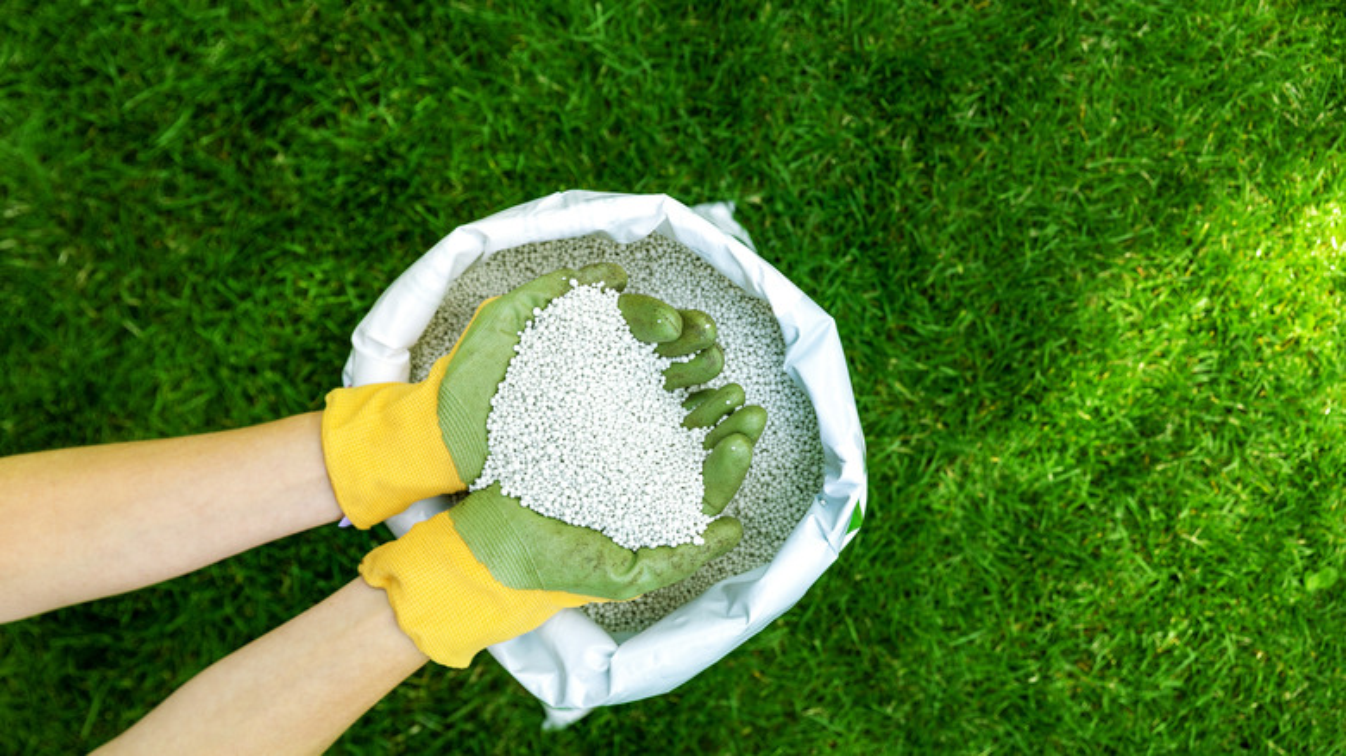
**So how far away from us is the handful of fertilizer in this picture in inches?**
21.1 inches.

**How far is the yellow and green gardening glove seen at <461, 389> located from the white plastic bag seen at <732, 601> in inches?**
7.6 inches.

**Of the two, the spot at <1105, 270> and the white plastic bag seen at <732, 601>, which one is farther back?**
The spot at <1105, 270>.

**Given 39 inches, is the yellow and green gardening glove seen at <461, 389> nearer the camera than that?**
Yep.

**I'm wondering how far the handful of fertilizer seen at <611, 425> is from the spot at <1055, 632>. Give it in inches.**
14.2 inches.

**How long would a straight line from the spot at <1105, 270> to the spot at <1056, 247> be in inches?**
1.6 inches.

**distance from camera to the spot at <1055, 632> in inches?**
26.3 inches.

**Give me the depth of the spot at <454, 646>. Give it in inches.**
20.0 inches.

